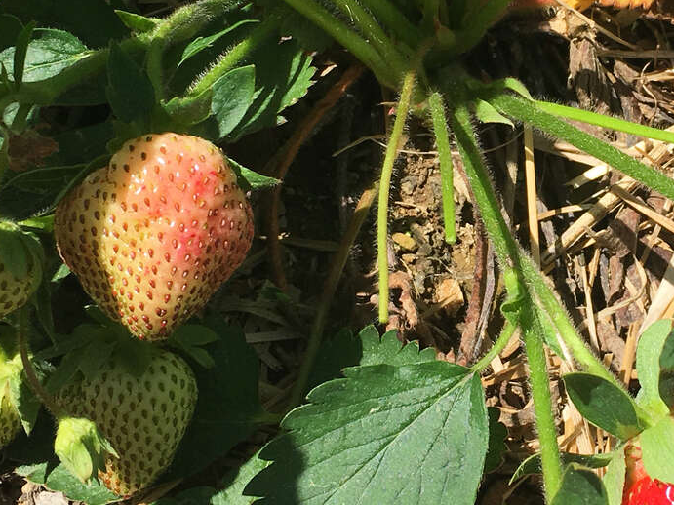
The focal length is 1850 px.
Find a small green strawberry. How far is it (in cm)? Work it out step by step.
Pixel: (120, 409)
Edge pixels: (117, 330), (124, 495)
Size in the image = sqrt((124 - 117)^2 + (495 - 330)^2) = 165 px
Physical size: about 2.5 cm
Distance from the camera = focal length * physical size / size in the image = 1850 * 2.5 / 165 = 28.0 cm
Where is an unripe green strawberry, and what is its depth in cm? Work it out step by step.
Pixel: (155, 231)
Edge pixels: (101, 307), (216, 145)
Size in the image = sqrt((216 - 101)^2 + (307 - 145)^2) = 199 px
Physical size: about 2.8 cm
Distance from the camera = focal length * physical size / size in the image = 1850 * 2.8 / 199 = 26.0 cm
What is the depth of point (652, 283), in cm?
33.0
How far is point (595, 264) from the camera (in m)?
0.333
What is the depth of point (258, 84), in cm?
29.9
